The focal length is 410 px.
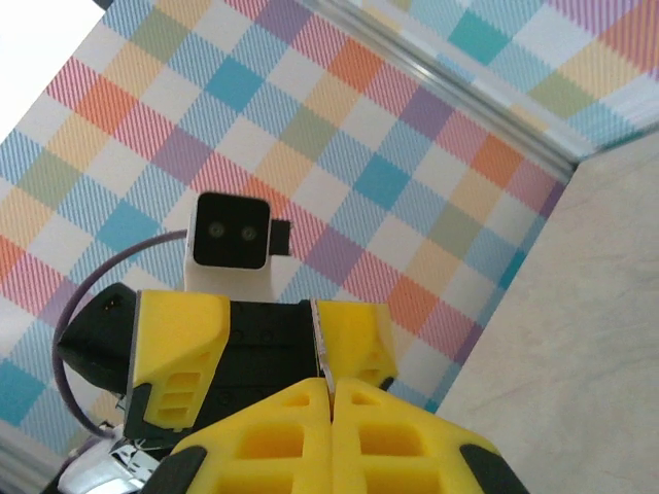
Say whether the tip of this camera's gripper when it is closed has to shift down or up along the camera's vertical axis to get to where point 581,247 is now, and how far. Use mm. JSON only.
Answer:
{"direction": "up", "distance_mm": 36}

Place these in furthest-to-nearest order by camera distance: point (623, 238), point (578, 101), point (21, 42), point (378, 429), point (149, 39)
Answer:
point (21, 42) > point (149, 39) > point (578, 101) > point (623, 238) > point (378, 429)

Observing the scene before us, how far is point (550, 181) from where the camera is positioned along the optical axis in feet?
2.739

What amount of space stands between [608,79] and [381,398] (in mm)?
742

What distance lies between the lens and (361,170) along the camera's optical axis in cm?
79.9

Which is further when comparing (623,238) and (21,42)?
(21,42)

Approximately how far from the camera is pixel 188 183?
767mm

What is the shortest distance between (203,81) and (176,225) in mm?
287

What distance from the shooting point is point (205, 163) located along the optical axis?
0.773 meters

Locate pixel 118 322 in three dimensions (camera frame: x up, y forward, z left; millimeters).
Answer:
(-46, 251, 128)

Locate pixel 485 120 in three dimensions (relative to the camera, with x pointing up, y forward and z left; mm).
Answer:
(262, 826, -330)

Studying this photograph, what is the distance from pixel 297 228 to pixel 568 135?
1.810ft

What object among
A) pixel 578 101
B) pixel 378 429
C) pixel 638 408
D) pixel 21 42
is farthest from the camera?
pixel 21 42

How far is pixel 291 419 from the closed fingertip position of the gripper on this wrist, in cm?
2.2

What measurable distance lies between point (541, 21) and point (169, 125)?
652mm

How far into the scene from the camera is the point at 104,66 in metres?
0.770

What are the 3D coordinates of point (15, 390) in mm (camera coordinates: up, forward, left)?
(-254, 716, 551)

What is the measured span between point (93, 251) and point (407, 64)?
710 millimetres

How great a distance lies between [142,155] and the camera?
2.507 feet

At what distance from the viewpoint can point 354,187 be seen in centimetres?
79.4

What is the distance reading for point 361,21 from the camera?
2.624 ft

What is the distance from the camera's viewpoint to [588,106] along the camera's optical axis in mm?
680

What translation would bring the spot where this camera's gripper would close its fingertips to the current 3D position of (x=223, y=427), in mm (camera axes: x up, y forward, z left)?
(4, -23, 19)

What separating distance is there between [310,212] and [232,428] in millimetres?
719

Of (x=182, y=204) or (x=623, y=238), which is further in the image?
(x=182, y=204)

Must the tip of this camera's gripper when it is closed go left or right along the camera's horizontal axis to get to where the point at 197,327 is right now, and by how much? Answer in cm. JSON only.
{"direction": "left", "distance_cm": 4.3}

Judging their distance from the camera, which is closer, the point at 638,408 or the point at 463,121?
the point at 638,408
